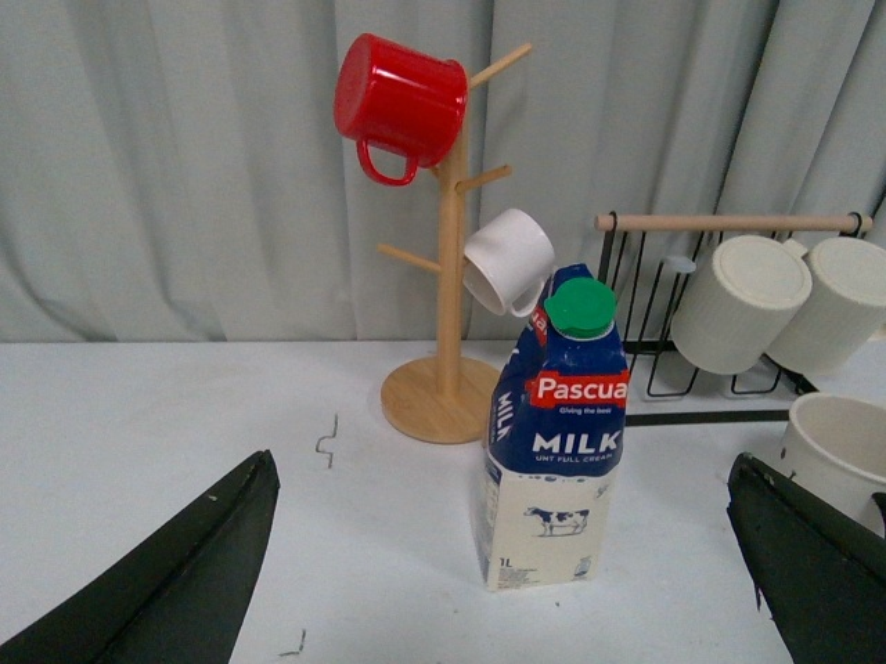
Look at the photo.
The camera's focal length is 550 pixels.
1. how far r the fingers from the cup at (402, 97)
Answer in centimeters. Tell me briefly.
30.0 centimetres away.
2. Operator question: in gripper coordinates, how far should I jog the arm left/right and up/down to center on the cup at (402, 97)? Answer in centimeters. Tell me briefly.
It's 3.4 centimetres to the left and 2.9 centimetres up.
